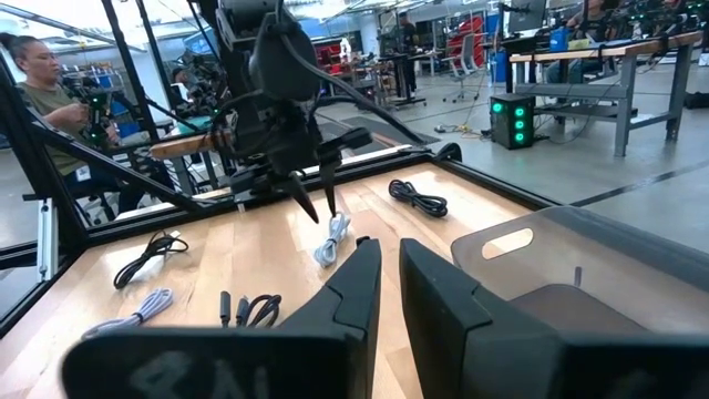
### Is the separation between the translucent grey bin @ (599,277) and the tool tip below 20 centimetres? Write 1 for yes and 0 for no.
0

